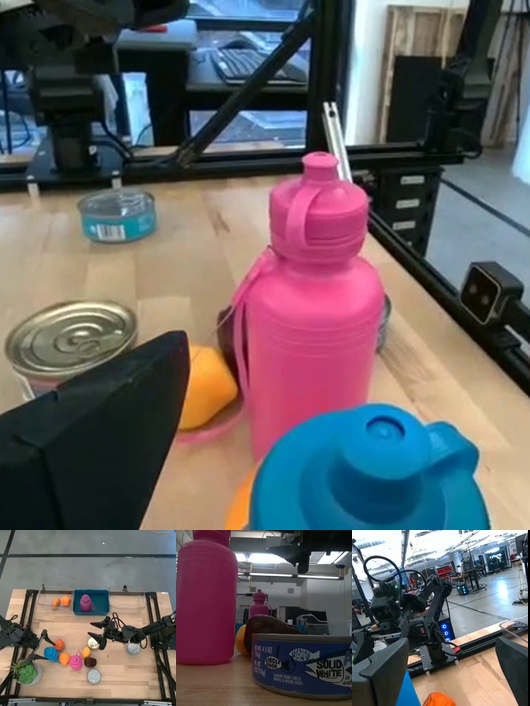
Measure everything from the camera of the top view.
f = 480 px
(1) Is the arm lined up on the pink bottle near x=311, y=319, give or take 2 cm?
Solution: no
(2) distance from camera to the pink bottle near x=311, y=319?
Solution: Its depth is about 22.6 cm.
